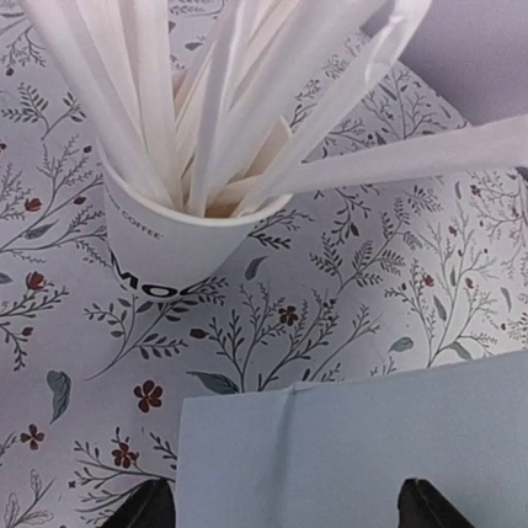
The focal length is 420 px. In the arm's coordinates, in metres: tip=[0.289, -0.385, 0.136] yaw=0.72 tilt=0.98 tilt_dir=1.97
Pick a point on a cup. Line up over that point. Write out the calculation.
Cup: at (164, 251)
Where the gripper would land: (182, 489)
Gap right in the picture ≈ -0.030 m
Gap up in the picture ≈ 0.097 m
Picture right, in the arm's axes = (cos(yaw), sin(yaw)) = (cos(0.72), sin(0.72)) = (0.752, 0.659)
Picture up, in the arm's axes = (-sin(yaw), cos(yaw)) = (-0.659, 0.752)
Move = gap right * picture right + gap up * picture up = -0.030 * (0.752, 0.659) + 0.097 * (-0.659, 0.752) = (-0.086, 0.053) m
Goal = tip + move = (0.289, -0.385) + (-0.086, 0.053) = (0.203, -0.332) m
Length of the move = sqrt((-0.086)^2 + 0.053^2) = 0.101 m
Lined up before the move (within 0.02 m)? 0.101 >= 0.02, so no
